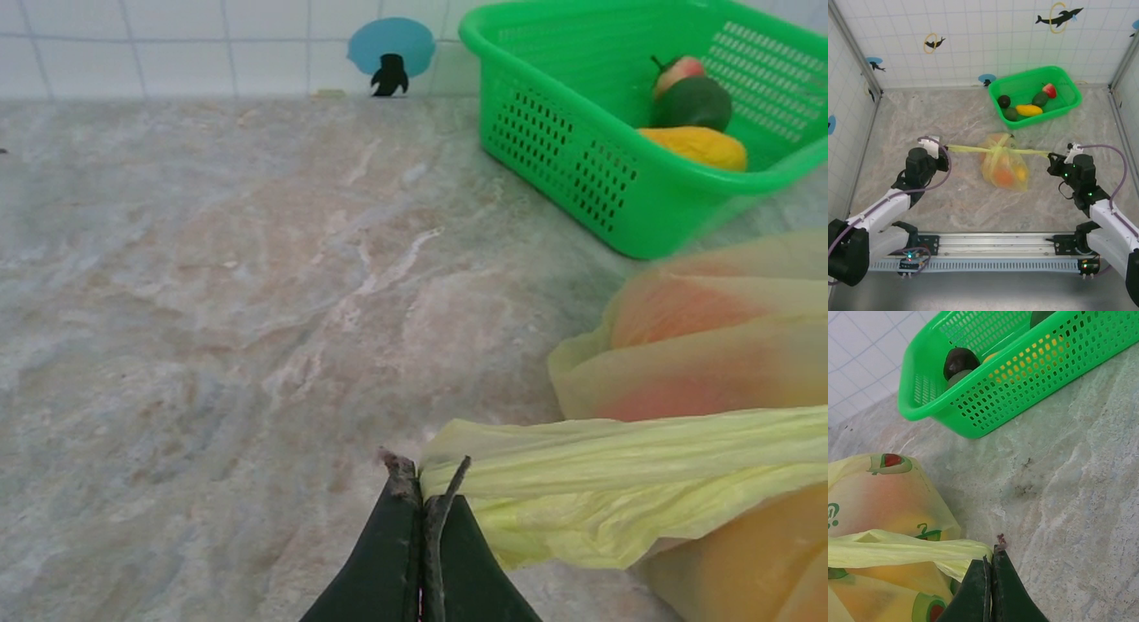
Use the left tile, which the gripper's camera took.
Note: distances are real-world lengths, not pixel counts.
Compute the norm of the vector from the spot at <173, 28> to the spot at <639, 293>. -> 43.7 cm
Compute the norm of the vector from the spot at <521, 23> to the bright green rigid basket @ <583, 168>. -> 16.2 cm
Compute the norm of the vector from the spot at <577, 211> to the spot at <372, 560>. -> 36.5 cm
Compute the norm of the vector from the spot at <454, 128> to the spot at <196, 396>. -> 33.7 cm
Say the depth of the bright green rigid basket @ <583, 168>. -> 35.9 cm
